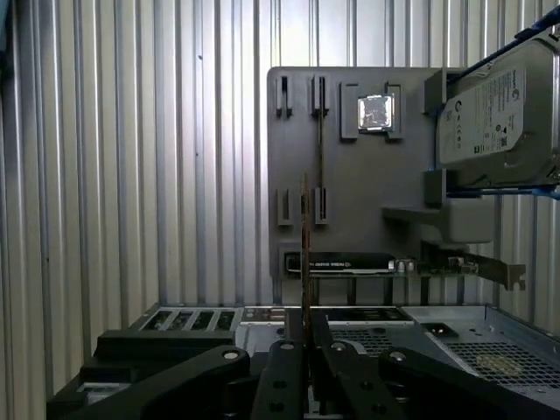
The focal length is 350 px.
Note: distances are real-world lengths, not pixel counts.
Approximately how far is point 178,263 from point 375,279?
206mm

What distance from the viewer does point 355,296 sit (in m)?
0.36

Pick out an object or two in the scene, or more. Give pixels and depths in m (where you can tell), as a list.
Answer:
- silver hard drive [499, 115]: 0.256 m
- ram [305, 246]
- green expansion card [350, 263]: 0.283 m
- small square processor chip [376, 113]: 0.340 m

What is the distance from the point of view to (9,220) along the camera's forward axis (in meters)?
0.35

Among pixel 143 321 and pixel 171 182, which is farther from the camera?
pixel 171 182

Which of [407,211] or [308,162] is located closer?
[407,211]

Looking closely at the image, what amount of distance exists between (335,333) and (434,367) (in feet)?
0.64

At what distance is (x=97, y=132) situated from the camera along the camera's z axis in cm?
34.8

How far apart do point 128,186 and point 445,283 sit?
0.35 metres

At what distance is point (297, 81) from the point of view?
34.4 cm

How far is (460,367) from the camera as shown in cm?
23.0

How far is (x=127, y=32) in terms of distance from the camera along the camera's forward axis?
0.35 m

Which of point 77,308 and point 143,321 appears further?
point 77,308

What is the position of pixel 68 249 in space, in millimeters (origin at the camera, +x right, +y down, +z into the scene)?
(-217, 37, 351)

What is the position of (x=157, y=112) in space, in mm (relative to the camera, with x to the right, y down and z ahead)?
(-125, -103, 349)

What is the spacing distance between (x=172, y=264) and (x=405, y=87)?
29.9cm

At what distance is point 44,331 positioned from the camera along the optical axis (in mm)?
353

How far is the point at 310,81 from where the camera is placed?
0.34 m
